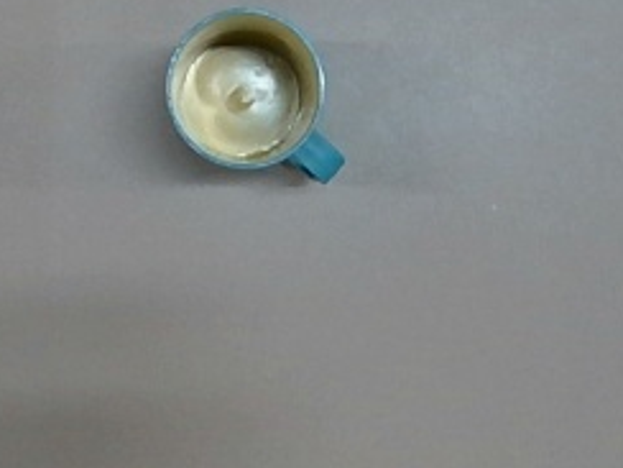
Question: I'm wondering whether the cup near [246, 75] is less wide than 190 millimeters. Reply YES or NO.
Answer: YES

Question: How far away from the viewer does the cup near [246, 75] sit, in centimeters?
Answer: About 59.9 centimeters from the camera.

